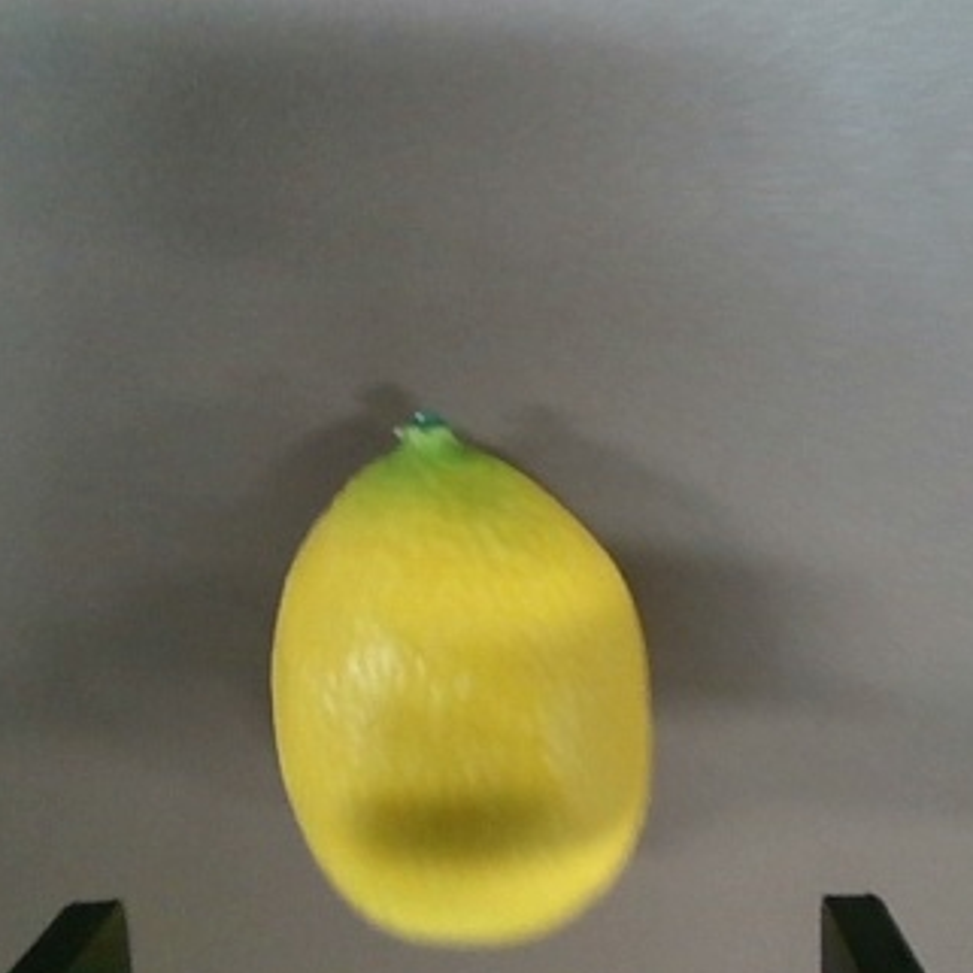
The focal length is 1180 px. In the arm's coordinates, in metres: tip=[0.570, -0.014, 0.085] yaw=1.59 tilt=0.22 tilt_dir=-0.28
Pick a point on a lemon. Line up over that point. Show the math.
Lemon: pixel (459, 641)
Spot straight below the gripper: (503, 773)
Error right in the image: about -0.008 m
Error up in the image: about 0.021 m
Image right, in the arm's axes = (cos(yaw), sin(yaw)) = (cos(1.59), sin(1.59)) = (-0.019, 1.000)
Image up, in the arm's axes = (-sin(yaw), cos(yaw)) = (-1.000, -0.019)
Move = error right * image right + error up * image up = -0.008 * (-0.019, 1.000) + 0.021 * (-1.000, -0.019) = (-0.021, -0.008) m
Goal = tip + move = (0.570, -0.014) + (-0.021, -0.008) = (0.549, -0.022) m
Length of the move = sqrt((-0.021)^2 + (-0.008)^2) = 0.022 m
Lined up already (within 0.02 m)? 0.022 >= 0.02, so no
